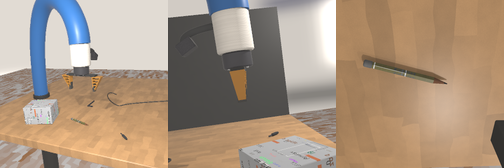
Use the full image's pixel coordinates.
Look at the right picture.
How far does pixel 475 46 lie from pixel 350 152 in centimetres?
21.8

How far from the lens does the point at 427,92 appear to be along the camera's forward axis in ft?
0.857

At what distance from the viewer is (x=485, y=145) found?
30.5 centimetres

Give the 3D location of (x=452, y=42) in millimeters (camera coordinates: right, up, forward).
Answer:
(33, 42, 232)

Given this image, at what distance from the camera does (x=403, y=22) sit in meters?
0.221

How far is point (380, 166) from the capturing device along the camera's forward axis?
325 millimetres

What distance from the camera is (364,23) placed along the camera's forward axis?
0.724 feet

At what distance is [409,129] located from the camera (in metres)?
0.289

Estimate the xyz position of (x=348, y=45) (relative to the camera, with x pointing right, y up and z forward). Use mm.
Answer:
(-74, 40, 232)

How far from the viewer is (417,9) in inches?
8.45

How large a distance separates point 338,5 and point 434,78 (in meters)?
0.121

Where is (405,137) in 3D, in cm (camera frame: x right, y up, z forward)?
(-1.9, -7.0, 29.6)

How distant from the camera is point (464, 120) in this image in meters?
0.282

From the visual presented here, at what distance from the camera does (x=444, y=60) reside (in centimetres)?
24.2
